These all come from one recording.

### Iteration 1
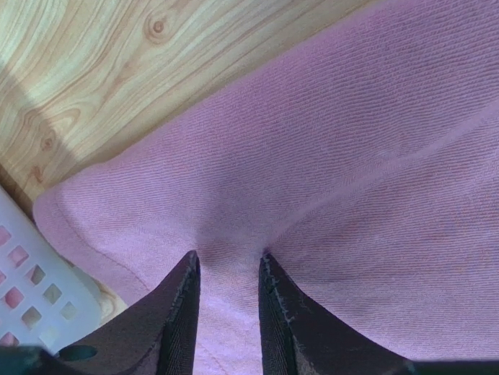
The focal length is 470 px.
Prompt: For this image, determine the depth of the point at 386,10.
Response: Roughly 9.0 centimetres

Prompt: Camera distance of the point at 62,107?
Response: Roughly 15.4 centimetres


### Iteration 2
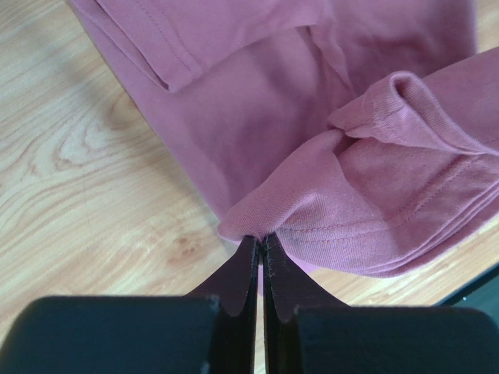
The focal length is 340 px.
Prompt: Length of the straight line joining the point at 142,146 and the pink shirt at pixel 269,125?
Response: Roughly 7.9 centimetres

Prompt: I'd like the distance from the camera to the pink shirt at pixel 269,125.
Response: Roughly 21.4 centimetres


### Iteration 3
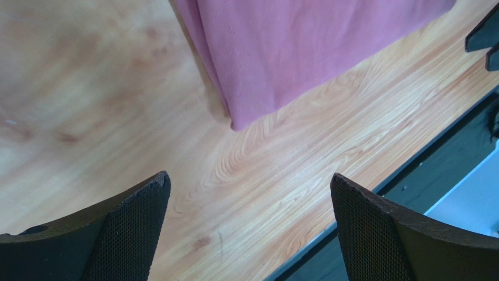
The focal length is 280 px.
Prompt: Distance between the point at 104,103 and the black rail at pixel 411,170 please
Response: Roughly 36.7 centimetres

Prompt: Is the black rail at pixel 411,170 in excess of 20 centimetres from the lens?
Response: Yep

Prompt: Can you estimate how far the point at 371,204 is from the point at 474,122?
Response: Roughly 39.8 centimetres

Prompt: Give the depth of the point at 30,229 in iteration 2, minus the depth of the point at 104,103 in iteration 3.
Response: 4.9 centimetres

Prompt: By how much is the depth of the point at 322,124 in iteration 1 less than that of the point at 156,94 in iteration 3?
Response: 6.6 centimetres

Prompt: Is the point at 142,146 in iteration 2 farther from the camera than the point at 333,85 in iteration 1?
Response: Yep

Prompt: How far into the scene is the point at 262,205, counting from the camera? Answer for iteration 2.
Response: Roughly 13.7 centimetres

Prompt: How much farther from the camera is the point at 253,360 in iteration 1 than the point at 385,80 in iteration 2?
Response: 3.6 centimetres

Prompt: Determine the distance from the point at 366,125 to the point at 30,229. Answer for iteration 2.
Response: Roughly 20.4 centimetres

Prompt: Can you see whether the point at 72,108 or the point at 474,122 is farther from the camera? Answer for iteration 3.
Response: The point at 474,122

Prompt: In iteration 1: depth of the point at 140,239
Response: Roughly 16.1 centimetres

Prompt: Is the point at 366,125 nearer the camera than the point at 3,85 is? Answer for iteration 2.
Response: Yep

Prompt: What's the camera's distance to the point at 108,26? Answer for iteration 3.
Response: Roughly 14.6 centimetres

